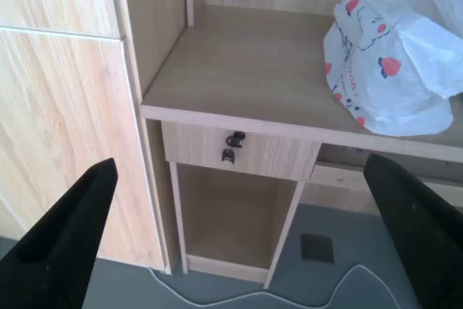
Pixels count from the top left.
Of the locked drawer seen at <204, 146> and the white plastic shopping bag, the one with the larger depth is the locked drawer.
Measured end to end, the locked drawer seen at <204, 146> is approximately 27.2 cm.
